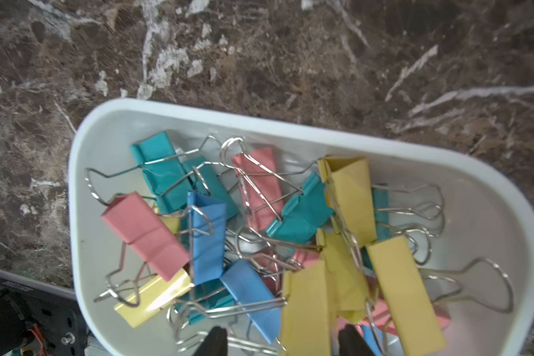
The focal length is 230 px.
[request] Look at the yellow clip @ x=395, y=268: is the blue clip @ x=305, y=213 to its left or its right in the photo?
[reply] Left
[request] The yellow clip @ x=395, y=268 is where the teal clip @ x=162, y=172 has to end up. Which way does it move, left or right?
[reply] Right
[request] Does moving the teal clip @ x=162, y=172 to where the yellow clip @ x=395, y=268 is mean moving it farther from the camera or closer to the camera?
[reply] Closer
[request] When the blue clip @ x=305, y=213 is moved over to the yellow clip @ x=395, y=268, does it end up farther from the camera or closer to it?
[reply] Closer
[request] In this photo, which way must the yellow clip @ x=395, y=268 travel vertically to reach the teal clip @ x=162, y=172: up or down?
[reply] Up
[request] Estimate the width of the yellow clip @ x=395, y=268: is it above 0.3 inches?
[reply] Yes
